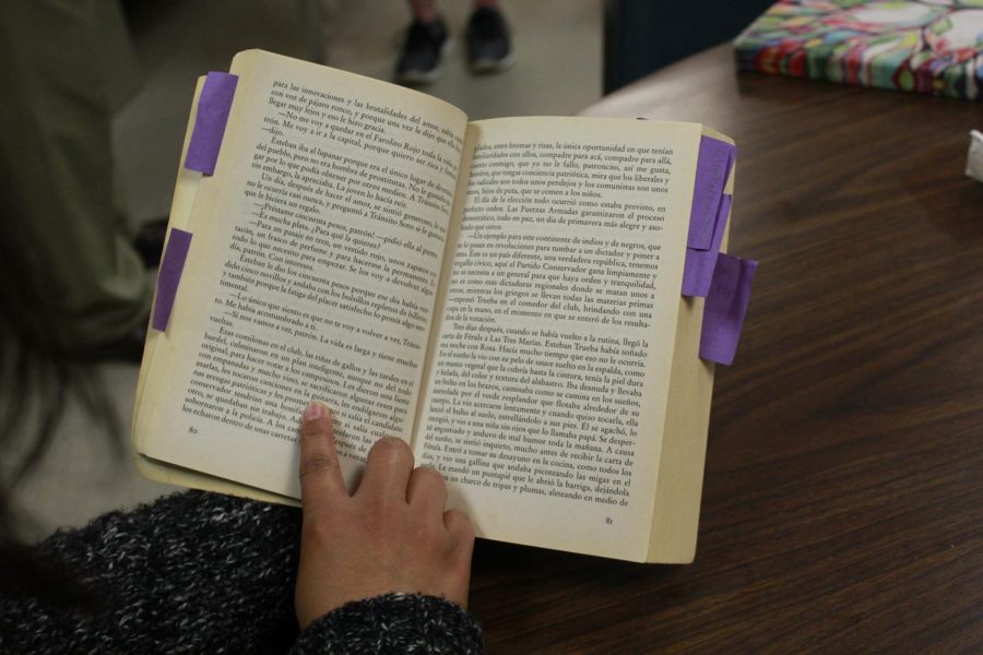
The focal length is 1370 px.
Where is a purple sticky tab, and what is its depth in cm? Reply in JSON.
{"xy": [726, 308], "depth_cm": 59.8}
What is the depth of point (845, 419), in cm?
61.9
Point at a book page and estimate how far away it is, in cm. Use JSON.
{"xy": [304, 274], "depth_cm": 59.1}
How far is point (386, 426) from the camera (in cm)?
58.9
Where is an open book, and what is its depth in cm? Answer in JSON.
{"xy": [439, 308], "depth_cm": 60.6}
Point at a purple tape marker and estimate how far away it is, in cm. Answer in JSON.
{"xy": [709, 189], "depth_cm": 59.8}
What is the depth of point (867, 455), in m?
0.604
